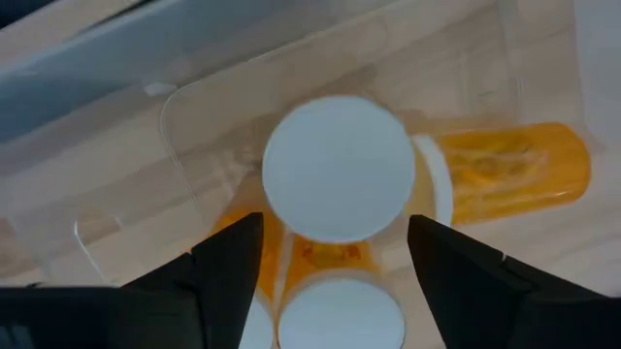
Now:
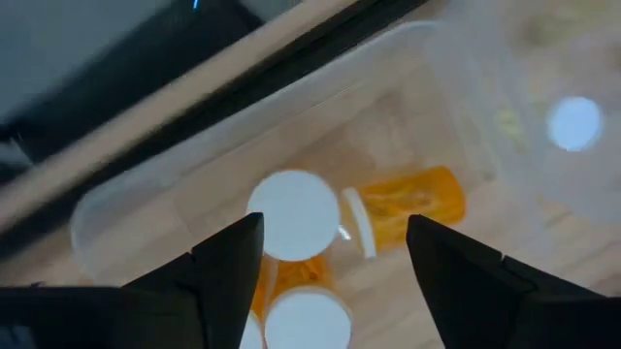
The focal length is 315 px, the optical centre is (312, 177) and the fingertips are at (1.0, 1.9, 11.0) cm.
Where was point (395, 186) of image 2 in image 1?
[477, 142]
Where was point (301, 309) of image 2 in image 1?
[331, 299]
